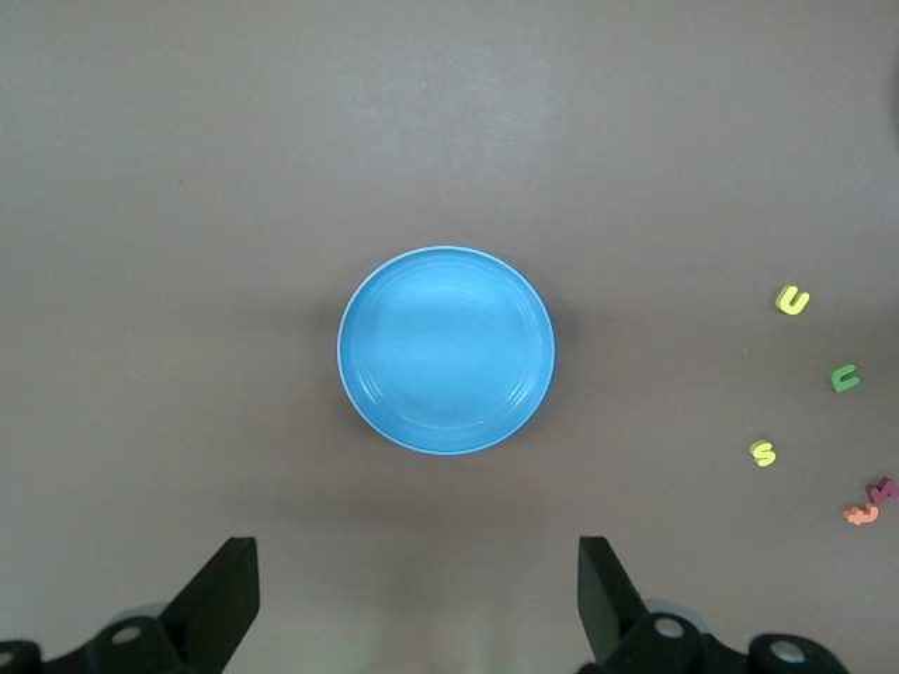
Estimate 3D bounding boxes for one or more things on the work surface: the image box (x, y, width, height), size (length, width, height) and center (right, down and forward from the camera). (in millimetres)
blue plate: [337, 247, 218, 208]; [192, 190, 21]; [-3, 14, 508] mm

